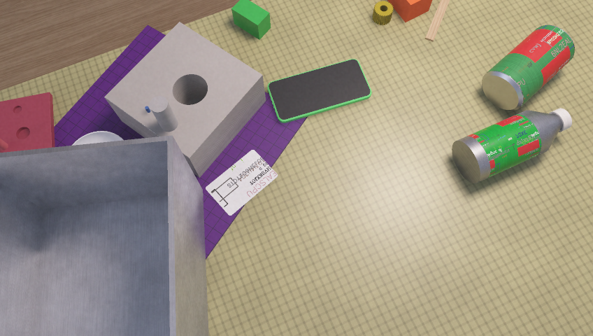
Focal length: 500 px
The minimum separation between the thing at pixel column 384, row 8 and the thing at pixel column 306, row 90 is 3.1 in.
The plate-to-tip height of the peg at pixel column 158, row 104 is 2.1 in.
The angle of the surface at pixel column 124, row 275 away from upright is 90 degrees.
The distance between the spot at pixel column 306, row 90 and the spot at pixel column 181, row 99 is 7.0 in.
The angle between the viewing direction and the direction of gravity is 22 degrees.
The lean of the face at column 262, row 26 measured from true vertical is 1 degree.
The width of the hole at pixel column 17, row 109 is 0.5 in.
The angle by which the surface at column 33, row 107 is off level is 0 degrees.
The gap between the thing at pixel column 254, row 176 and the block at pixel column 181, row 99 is 0.7 in.
